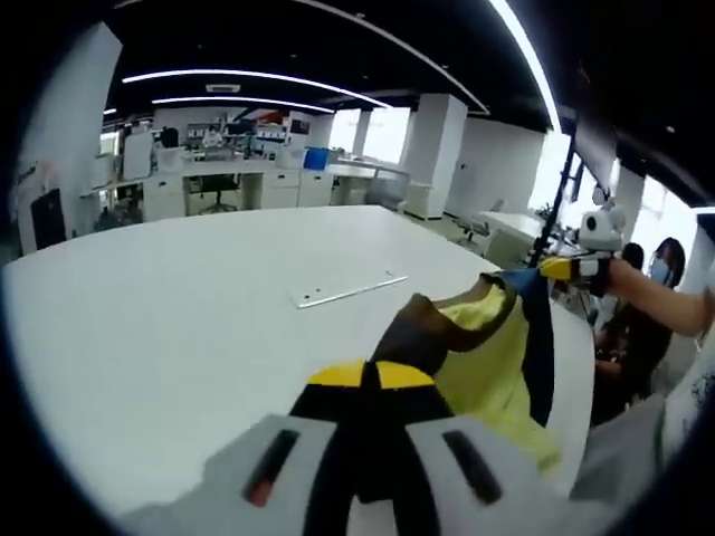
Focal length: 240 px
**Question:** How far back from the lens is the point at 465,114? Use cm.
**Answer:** 396.3

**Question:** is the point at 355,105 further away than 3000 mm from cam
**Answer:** yes

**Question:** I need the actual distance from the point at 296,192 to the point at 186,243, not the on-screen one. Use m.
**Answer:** 1.888

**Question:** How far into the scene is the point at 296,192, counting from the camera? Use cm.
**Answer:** 228.0

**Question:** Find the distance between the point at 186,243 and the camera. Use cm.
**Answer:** 52.2

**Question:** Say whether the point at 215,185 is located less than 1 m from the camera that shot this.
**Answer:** no

